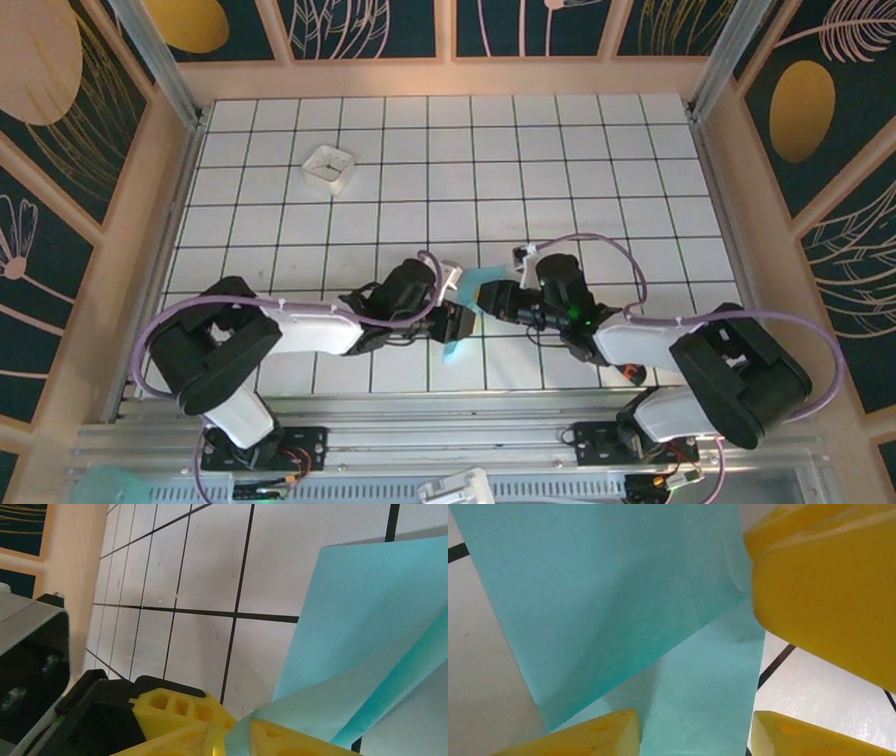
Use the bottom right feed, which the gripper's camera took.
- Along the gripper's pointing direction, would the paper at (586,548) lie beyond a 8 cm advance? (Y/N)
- N.
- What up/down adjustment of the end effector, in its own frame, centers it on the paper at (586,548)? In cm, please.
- In the tool frame, the up-or-down offset from the tool line to the paper at (586,548) is 3.5 cm up.
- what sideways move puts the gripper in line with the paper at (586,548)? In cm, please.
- Lining my fingers up with the paper at (586,548) takes a sideways move of 3.8 cm left.
